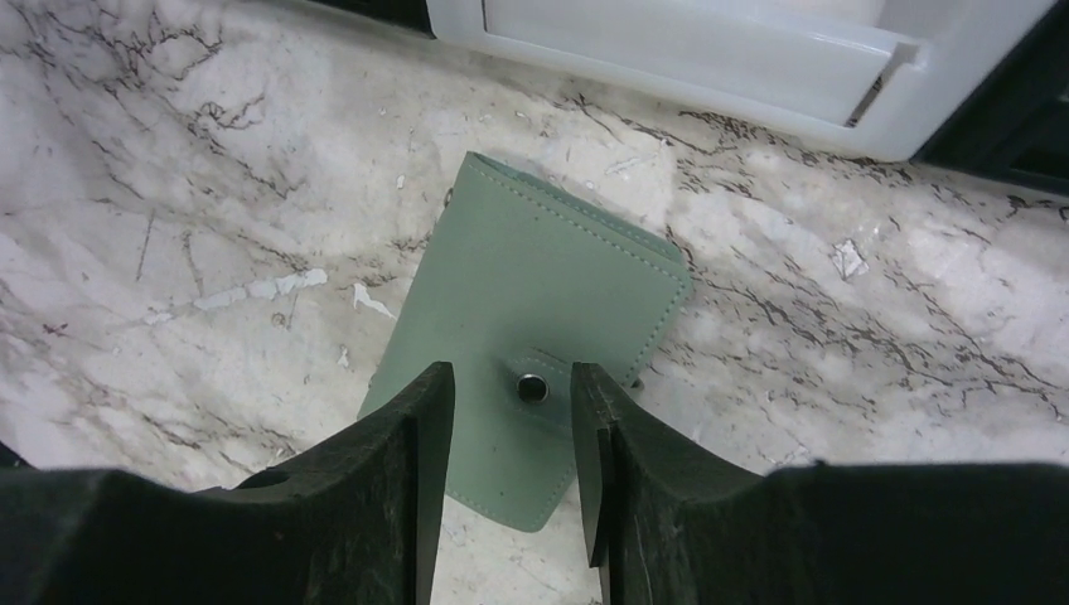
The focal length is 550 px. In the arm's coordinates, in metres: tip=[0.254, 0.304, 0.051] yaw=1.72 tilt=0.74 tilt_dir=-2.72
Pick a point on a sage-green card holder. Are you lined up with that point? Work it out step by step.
Sage-green card holder: at (551, 289)
Going straight down, the gripper lands at: (532, 354)
Gap right in the picture ≈ 0.006 m
Gap up in the picture ≈ 0.020 m
Picture right, in the arm's axes = (cos(yaw), sin(yaw)) = (cos(1.72), sin(1.72)) = (-0.149, 0.989)
Picture up, in the arm's axes = (-sin(yaw), cos(yaw)) = (-0.989, -0.149)
Move = gap right · picture right + gap up · picture up = 0.006 · (-0.149, 0.989) + 0.020 · (-0.989, -0.149) = (-0.021, 0.003) m
Target = tip + move = (0.254, 0.304) + (-0.021, 0.003) = (0.233, 0.307) m
Distance to move = √((-0.021)² + 0.003²) = 0.021 m
Lined up (within 0.02 m)? 0.021 ≥ 0.02, so no
